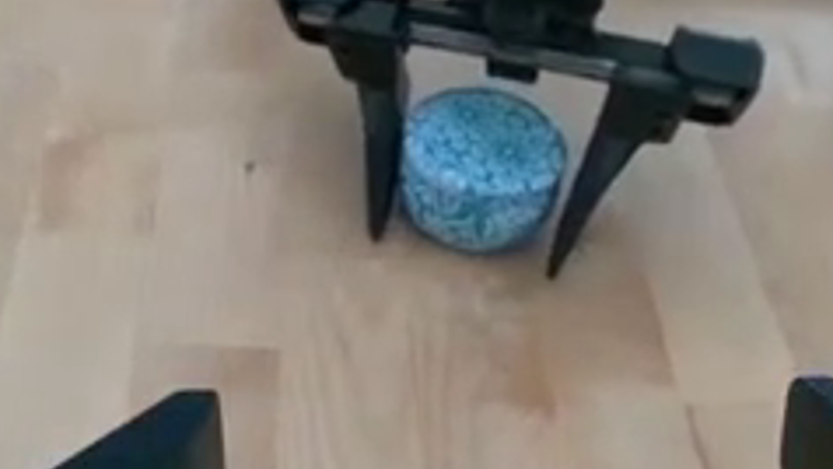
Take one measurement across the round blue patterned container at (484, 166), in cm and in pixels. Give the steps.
Physical size ≈ 6.3 cm
Edge pixels: (400, 168), (565, 168)
Size in pixels = 565 - 400 = 165 px
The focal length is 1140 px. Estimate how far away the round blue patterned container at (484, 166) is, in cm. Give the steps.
Distance = focal length × physical size / size in pixels = 1140 × 6.3 / 165 = 43.5 cm
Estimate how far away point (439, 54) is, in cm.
54.3
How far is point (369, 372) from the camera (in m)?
0.384
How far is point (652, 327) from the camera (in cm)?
41.6
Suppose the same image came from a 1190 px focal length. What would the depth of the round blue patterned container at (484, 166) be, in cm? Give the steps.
Distance = focal length × physical size / size in pixels = 1190 × 6.3 / 165 = 45.4 cm
